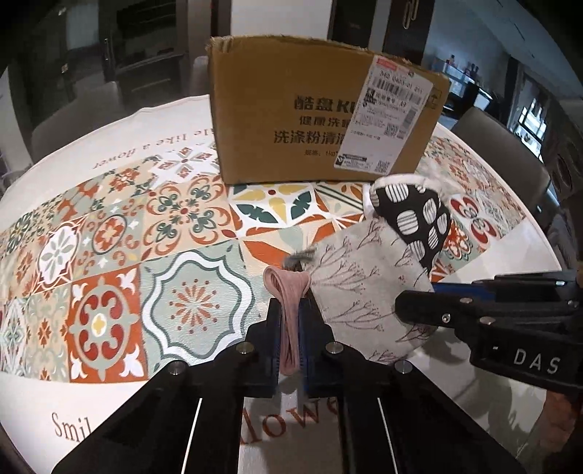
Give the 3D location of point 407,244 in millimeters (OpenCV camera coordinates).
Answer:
(87, -2, 148)

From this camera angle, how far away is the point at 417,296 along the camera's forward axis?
10.7 centimetres

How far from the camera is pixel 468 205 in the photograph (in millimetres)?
251

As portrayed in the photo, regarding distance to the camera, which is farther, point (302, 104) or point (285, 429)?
point (302, 104)

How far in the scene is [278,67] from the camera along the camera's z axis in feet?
0.413

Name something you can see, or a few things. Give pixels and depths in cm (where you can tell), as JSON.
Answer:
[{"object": "pink hair band", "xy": [288, 292]}, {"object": "cardboard box", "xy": [313, 120], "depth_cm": 16.9}]

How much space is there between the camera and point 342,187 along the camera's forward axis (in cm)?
23.4

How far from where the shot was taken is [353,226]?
16.0 cm

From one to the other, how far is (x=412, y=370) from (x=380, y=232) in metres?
0.106

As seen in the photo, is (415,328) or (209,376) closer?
(209,376)

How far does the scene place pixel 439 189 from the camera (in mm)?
148

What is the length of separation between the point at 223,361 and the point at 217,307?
82 mm

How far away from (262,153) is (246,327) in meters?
0.147

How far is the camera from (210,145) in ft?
0.890

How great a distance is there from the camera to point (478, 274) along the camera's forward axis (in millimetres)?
181

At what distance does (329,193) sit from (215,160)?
143 mm

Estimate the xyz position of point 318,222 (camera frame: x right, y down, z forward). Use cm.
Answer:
(2.6, -2.3, 20.0)
